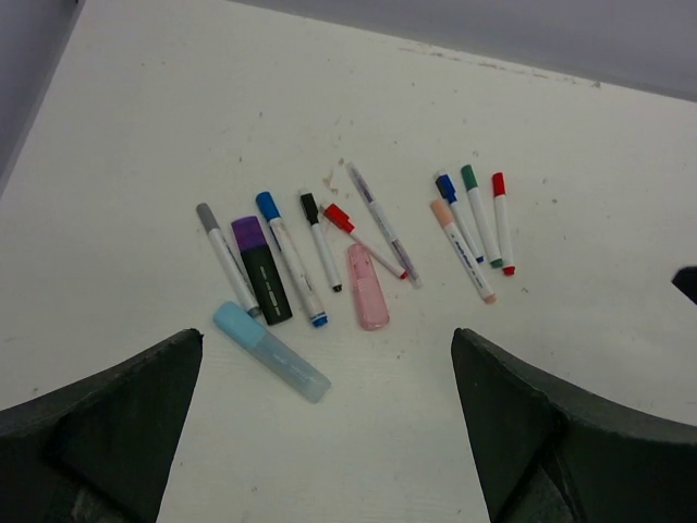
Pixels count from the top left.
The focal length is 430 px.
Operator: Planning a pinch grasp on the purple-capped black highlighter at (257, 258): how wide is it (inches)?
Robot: 1
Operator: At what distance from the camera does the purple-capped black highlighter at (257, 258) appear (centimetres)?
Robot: 39
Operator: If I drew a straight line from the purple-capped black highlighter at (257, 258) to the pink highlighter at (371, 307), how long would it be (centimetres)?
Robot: 12
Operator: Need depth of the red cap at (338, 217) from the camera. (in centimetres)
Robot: 43
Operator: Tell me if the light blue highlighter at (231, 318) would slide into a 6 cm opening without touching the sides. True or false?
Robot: True
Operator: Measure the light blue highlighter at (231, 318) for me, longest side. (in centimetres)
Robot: 12
